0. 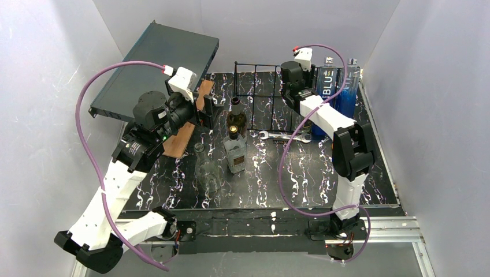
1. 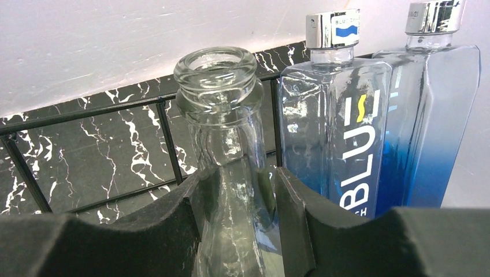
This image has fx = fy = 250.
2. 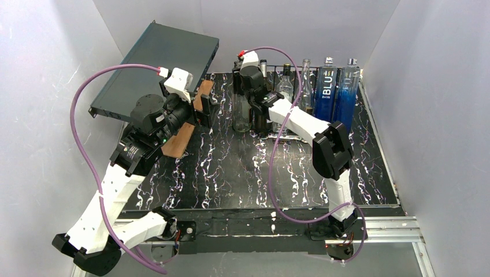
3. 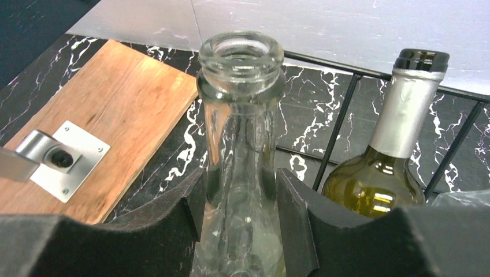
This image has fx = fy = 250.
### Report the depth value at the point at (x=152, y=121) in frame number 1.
14.7 inches.

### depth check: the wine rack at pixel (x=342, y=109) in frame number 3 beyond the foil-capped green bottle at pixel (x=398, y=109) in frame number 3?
Yes.

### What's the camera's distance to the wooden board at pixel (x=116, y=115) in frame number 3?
16.0 inches.

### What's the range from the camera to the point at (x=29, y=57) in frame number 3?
5.1 inches.

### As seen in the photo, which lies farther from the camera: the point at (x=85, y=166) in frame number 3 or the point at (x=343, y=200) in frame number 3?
The point at (x=85, y=166) in frame number 3.

